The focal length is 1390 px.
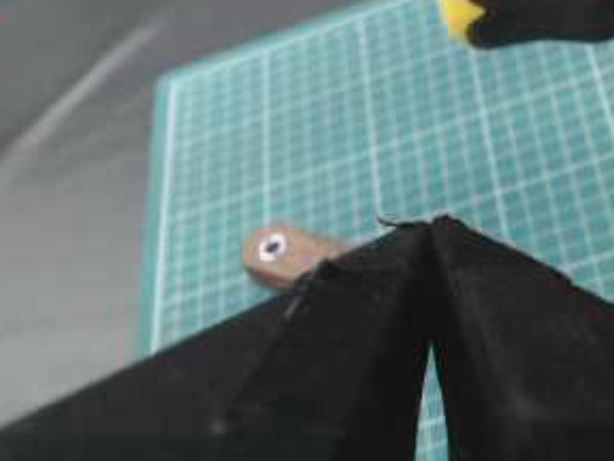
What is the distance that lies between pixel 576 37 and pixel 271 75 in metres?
0.342

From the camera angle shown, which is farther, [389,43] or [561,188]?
[389,43]

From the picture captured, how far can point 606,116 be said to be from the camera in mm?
538

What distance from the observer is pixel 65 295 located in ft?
1.975

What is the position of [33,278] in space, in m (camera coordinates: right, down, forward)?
(-0.120, 0.021, 0.618)

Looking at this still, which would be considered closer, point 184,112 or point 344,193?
point 344,193

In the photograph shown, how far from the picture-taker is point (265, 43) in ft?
2.172

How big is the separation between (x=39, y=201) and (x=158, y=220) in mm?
76

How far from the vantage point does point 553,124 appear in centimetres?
54.7

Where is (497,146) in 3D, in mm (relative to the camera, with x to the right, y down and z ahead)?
(76, -34, 552)

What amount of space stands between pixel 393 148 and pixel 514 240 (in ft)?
0.273

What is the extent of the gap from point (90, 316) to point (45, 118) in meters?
0.149

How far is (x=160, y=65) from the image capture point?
0.686 meters

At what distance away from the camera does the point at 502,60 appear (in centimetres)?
58.5

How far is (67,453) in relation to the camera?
77 millimetres

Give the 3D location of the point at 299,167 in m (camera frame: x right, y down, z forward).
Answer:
(-0.003, -0.027, 0.593)

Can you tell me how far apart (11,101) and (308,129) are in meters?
0.188

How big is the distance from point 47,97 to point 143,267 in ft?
0.506

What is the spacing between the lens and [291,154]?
60.1cm

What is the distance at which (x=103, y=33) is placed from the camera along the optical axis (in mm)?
726

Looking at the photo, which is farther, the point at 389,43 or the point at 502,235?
the point at 389,43
